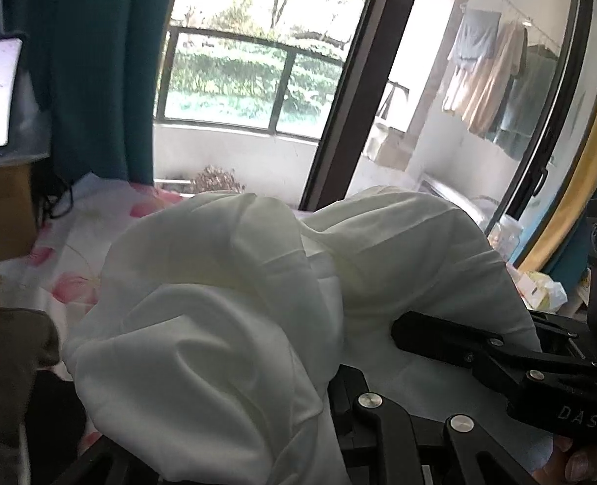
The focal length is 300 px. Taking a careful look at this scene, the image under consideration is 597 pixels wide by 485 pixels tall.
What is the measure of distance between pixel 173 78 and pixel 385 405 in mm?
2023

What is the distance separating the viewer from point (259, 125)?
6.439ft

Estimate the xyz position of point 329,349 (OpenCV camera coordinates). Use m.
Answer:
(0.010, 0.035, 0.095)

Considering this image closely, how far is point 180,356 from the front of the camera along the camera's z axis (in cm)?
6.6

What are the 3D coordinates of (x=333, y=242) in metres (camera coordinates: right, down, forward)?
(0.014, 0.000, 0.123)

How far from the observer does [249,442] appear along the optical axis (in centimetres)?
5.9

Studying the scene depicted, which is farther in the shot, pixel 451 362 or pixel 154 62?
pixel 154 62

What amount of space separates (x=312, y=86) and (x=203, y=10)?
93.4 centimetres

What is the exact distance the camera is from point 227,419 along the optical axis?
2.37 inches

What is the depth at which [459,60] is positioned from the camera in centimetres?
128.0

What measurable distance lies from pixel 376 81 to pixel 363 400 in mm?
603

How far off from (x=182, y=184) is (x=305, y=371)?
6.266ft

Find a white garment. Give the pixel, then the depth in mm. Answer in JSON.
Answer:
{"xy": [219, 335], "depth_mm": 76}

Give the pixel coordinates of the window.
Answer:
(258,65)

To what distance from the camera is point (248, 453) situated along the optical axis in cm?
5.7

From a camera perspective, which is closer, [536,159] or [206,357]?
[206,357]

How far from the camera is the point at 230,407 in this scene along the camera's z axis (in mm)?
62

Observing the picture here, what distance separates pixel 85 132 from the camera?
33.8 centimetres

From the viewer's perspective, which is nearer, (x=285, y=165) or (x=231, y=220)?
(x=231, y=220)
